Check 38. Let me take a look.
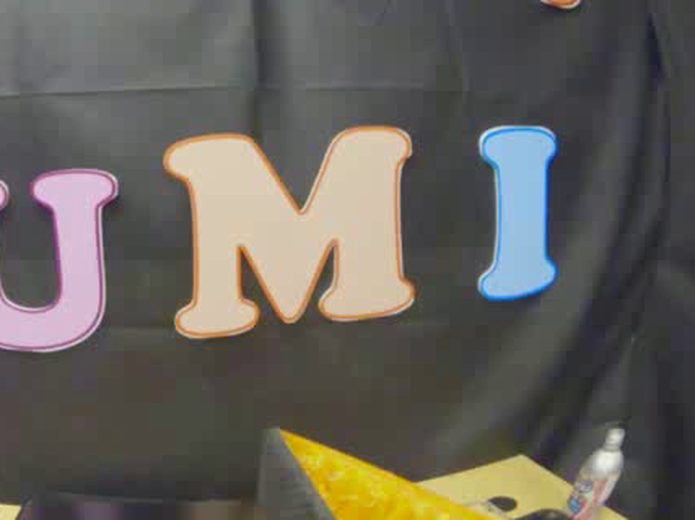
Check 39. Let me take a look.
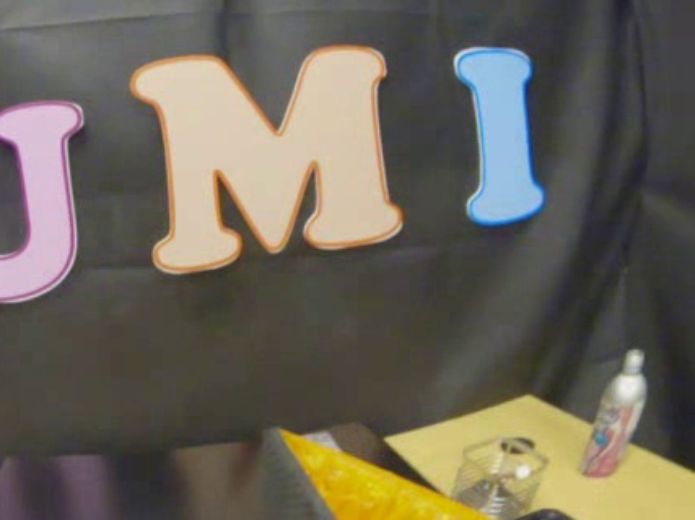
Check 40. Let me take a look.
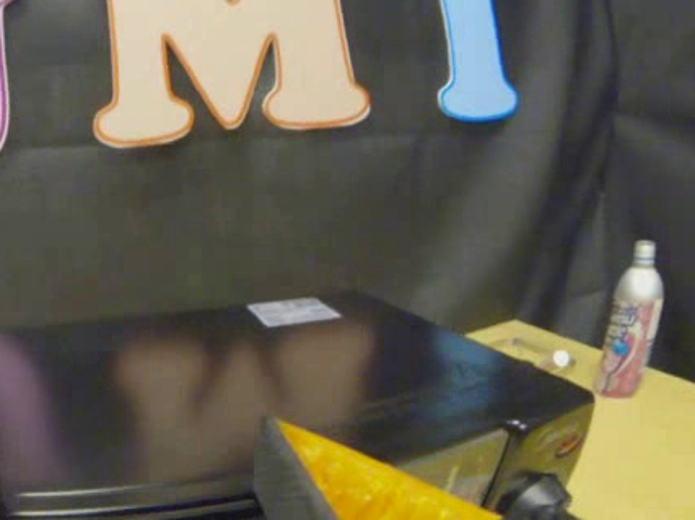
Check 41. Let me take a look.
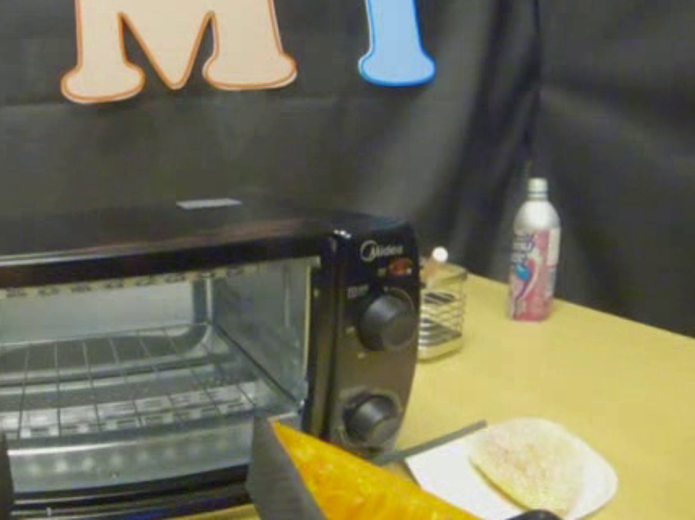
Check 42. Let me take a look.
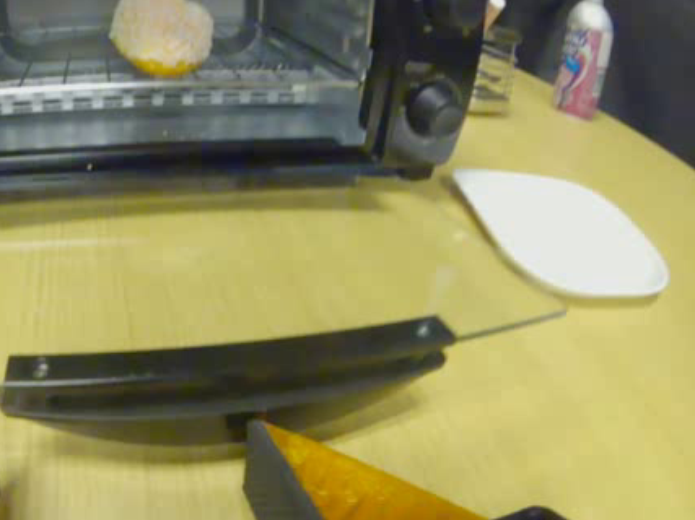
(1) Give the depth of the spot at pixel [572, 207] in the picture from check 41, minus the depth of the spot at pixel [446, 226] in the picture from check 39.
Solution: 27.3 cm
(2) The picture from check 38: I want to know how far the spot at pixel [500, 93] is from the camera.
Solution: about 82.7 cm
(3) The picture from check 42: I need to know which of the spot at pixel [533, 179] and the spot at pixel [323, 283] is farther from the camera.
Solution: the spot at pixel [533, 179]
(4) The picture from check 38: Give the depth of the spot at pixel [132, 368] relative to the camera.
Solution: about 68.1 cm
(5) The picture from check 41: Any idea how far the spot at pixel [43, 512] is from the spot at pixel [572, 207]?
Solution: about 109.4 cm
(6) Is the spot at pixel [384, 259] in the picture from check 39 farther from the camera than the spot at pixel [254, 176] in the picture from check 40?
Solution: yes
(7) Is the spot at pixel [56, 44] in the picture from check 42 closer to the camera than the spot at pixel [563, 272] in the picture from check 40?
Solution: yes
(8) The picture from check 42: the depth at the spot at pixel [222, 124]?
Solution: about 28.5 cm
